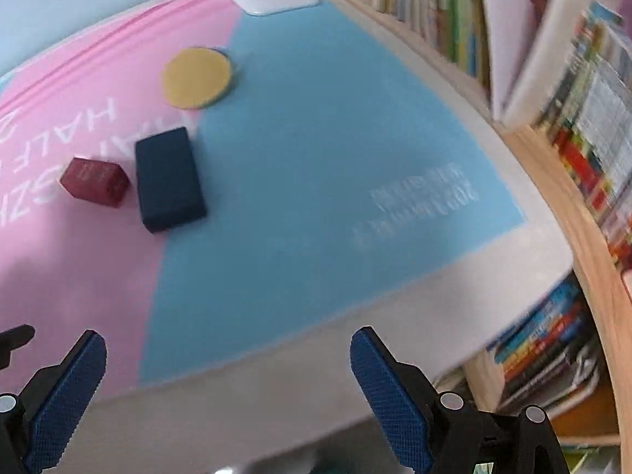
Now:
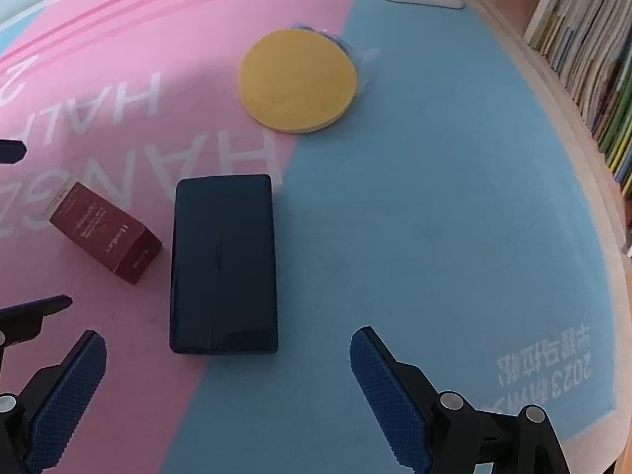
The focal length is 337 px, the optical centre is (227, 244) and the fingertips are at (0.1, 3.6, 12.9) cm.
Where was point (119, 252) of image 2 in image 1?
[105, 182]
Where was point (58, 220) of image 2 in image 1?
[64, 179]
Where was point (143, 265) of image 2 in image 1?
[121, 191]
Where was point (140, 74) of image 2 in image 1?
[100, 101]
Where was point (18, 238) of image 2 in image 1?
[32, 213]
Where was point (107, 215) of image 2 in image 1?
[95, 166]
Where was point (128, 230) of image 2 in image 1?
[108, 169]
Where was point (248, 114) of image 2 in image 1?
[170, 105]
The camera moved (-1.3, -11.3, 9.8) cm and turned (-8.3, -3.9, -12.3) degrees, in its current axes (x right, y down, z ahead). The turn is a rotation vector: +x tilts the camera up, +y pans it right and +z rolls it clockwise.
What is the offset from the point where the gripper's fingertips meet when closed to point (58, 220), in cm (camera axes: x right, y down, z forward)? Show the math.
Match in image 1: (64, 179)
Lens distortion: too large to triangulate
Depth by eye ≈ 17.4 cm
Right of the camera ≈ -9.6 cm
Down from the camera ≈ -1.3 cm
Offset = (right, down, depth) - fingertips = (-9.6, -1.3, 17.4) - (0.1, 3.6, 12.9) = (-9.7, -4.9, 4.5) cm
Between the fingers? no
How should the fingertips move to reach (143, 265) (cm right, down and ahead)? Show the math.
Match in image 1: (121, 191)
Lens distortion: small
Corrected for the turn = (121, 191) rotated by (8.3, 3.9, 12.3) degrees = (161, 122)
Shift in y = 122 - 265 = -143 px
Pixels from centre = 122 - 244 = -122 px
Depth = (focal length × move down - pixels from centre × move ahead) / shift = (337 × (-11.3) - (-122) × 9.8) / (-143) = (-3808.1 - (-1195.6)) / (-143) = -2612.5 / (-143) = 18.3 cm
Right of the camera ≈ -4.7 cm
Down from the camera ≈ 1.2 cm
Offset = (right, down, depth) - fingertips = (-4.7, 1.2, 18.3) - (0.1, 3.6, 12.9) = (-4.8, -2.4, 5.4) cm
Between the fingers? no
